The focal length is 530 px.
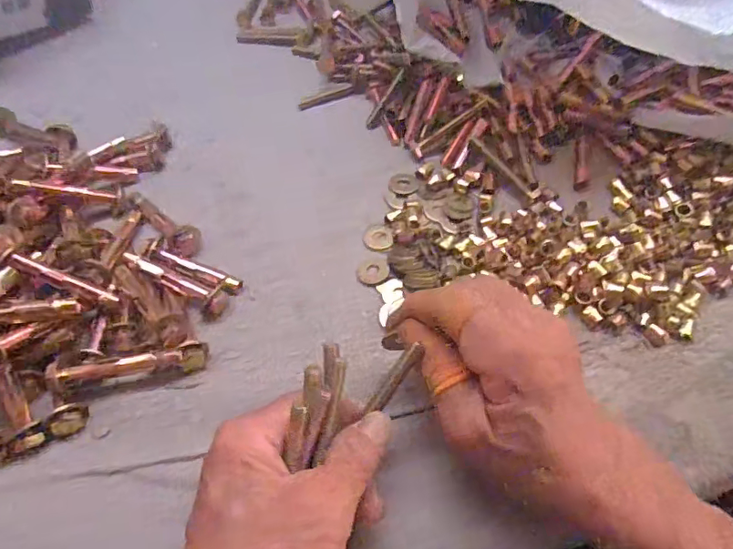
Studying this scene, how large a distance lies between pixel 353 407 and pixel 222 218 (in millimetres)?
178

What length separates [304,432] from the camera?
0.691 ft

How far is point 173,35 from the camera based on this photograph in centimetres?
46.3

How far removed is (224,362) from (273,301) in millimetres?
48

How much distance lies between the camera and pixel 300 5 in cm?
47.1

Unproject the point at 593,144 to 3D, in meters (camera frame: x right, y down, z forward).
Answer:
(0.161, -0.093, 0.372)

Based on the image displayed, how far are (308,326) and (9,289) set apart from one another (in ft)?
0.509

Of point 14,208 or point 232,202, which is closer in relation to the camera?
point 14,208

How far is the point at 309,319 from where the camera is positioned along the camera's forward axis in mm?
313

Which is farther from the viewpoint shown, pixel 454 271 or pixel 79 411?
pixel 454 271

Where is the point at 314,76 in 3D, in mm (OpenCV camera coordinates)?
(-42, -161, 425)

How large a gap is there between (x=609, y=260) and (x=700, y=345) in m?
0.069

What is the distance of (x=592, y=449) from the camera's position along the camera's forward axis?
0.221m

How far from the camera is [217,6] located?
48.1 centimetres

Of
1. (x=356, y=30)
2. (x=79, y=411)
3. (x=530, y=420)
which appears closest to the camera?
(x=530, y=420)

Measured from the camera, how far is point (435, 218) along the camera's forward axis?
350 mm

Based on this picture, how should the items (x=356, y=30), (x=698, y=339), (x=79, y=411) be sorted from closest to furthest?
(x=79, y=411), (x=698, y=339), (x=356, y=30)

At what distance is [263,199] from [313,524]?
9.30 inches

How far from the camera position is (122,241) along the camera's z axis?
326mm

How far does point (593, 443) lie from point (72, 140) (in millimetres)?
389

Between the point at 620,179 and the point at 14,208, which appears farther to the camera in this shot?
the point at 620,179

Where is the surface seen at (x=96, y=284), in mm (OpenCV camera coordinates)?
(-151, 6, 297)

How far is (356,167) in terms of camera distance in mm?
383
